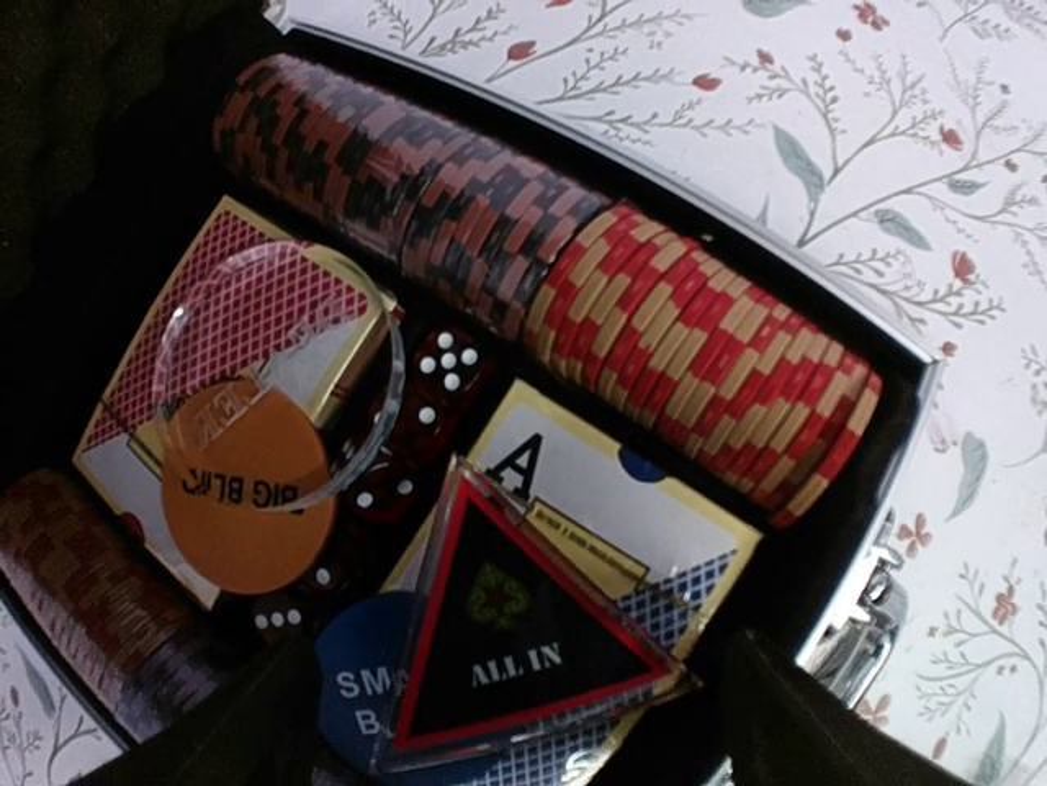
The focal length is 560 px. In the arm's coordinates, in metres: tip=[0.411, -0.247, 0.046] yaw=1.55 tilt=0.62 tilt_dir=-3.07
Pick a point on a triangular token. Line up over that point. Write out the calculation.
Triangular token: at (521, 650)
Where the gripper would land: (523, 656)
Gap right in the image: about -0.001 m
Gap up in the image: about 0.001 m
Image right, in the arm's axes = (cos(yaw), sin(yaw)) = (cos(1.55), sin(1.55)) = (0.021, 1.000)
Image up, in the arm's axes = (-sin(yaw), cos(yaw)) = (-1.000, 0.021)
Move = gap right * image right + gap up * image up = -0.001 * (0.021, 1.000) + 0.001 * (-1.000, 0.021) = (-0.001, -0.001) m
Goal = tip + move = (0.411, -0.247) + (-0.001, -0.001) = (0.410, -0.248) m
Length of the move = sqrt((-0.001)^2 + (-0.001)^2) = 0.001 m
Lined up before moving (within 0.02 m)? 0.001 < 0.02, so yes
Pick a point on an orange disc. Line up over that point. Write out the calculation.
Orange disc: at (249, 449)
Where the gripper would land: (523, 656)
Gap right in the image: about -0.061 m
Gap up in the image: about 0.041 m
Image right, in the arm's axes = (cos(yaw), sin(yaw)) = (cos(1.55), sin(1.55)) = (0.021, 1.000)
Image up, in the arm's axes = (-sin(yaw), cos(yaw)) = (-1.000, 0.021)
Move = gap right * image right + gap up * image up = -0.061 * (0.021, 1.000) + 0.041 * (-1.000, 0.021) = (-0.042, -0.060) m
Goal = tip + move = (0.411, -0.247) + (-0.042, -0.060) = (0.369, -0.307) m
Length of the move = sqrt((-0.042)^2 + (-0.060)^2) = 0.073 m
Lined up before moving (within 0.02 m)? 0.073 >= 0.02, so no
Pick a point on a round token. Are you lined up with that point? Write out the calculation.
Round token: at (844, 446)
Where the gripper would land: (523, 656)
Gap right in the image: about 0.060 m
Gap up in the image: about 0.039 m
Image right, in the arm's axes = (cos(yaw), sin(yaw)) = (cos(1.55), sin(1.55)) = (0.021, 1.000)
Image up, in the arm's axes = (-sin(yaw), cos(yaw)) = (-1.000, 0.021)
Move = gap right * image right + gap up * image up = 0.060 * (0.021, 1.000) + 0.039 * (-1.000, 0.021) = (-0.038, 0.061) m
Goal = tip + move = (0.411, -0.247) + (-0.038, 0.061) = (0.373, -0.186) m
Length of the move = sqrt((-0.038)^2 + 0.061^2) = 0.072 m
Lined up (within 0.02 m)? 0.072 >= 0.02, so no
